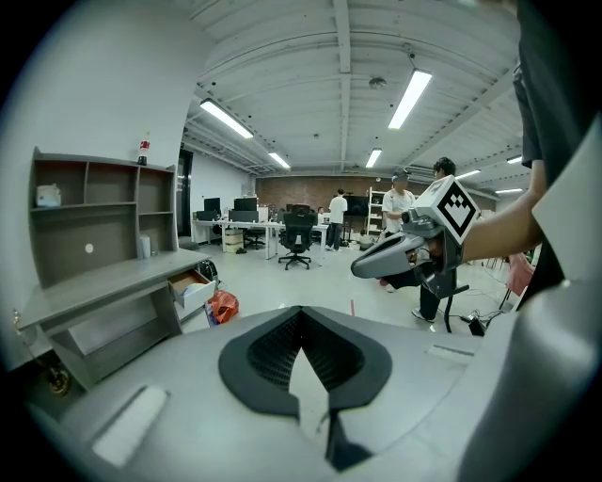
How far is point 250,163 from where the picture was taken (m)?
Answer:
approx. 4.59 m
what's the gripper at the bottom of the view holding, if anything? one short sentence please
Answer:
it doesn't seem to be holding anything.
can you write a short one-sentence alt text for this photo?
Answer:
a fisheye view of an office with a grey desk and shelves on the left, people in the background, and a hand-held gripper on the right.
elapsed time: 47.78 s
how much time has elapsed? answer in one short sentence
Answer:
47.78 seconds have elapsed.
Depth reading at point 271,267 (m)?
Answer:
approx. 2.54 m
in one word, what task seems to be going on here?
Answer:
demonstration
